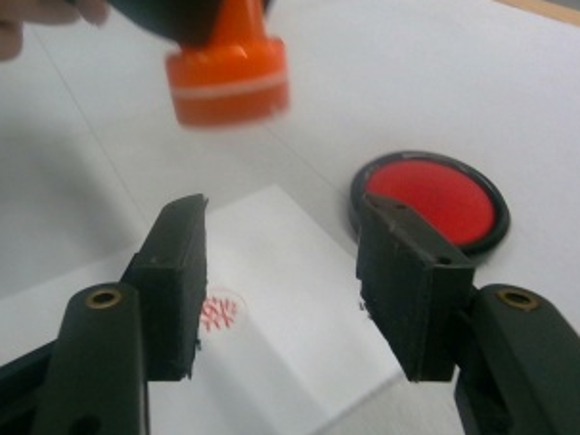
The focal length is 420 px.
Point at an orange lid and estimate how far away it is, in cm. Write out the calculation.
Pixel: (228, 83)
Endpoints: (167, 60), (280, 41)
Apparent size = sqrt((280 - 167)^2 + (60 - 41)^2) = 115 px
Real size ≈ 2.3 cm
Distance from the camera = focal length * real size / apparent size = 420 * 2.3 / 115 = 8.4 cm
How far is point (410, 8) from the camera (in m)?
0.382
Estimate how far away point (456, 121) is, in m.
0.253
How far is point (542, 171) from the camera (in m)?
0.217
